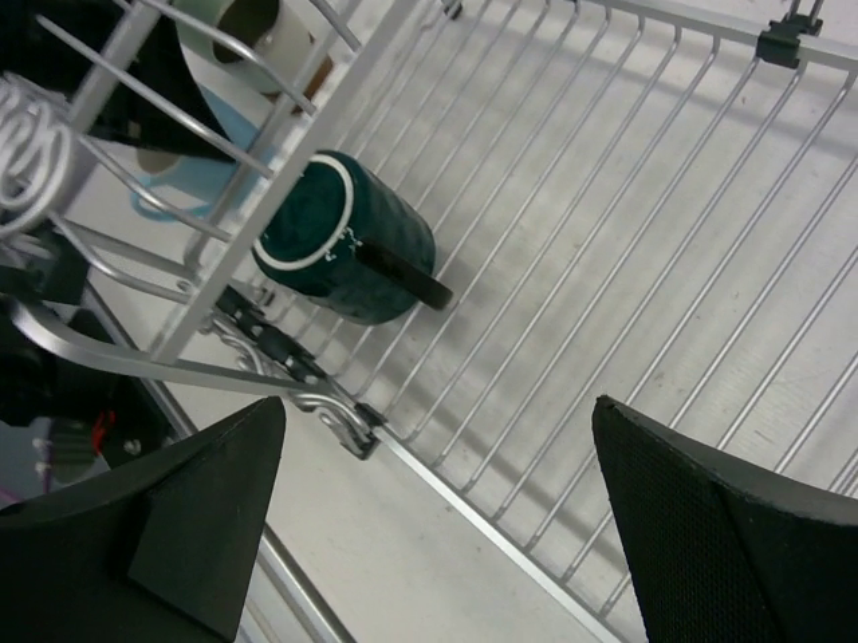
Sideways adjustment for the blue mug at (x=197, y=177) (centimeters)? left 18.5 centimeters
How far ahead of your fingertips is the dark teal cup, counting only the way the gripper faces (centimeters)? 13.0 centimeters
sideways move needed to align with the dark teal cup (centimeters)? left 4.9 centimeters
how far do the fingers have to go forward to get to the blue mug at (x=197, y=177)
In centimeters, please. 26.5 centimeters
